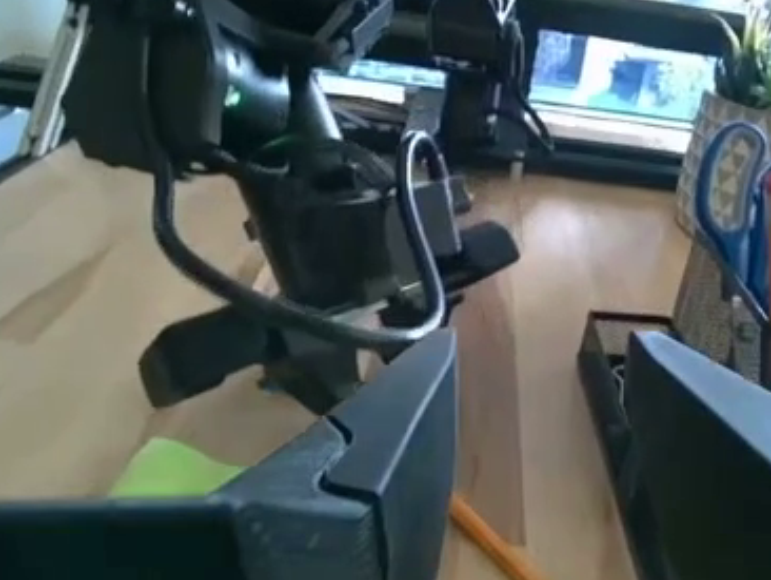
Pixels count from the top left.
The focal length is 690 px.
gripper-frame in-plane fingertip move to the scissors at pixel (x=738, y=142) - right 13cm / down 3cm
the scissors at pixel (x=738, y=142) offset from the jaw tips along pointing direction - 28cm
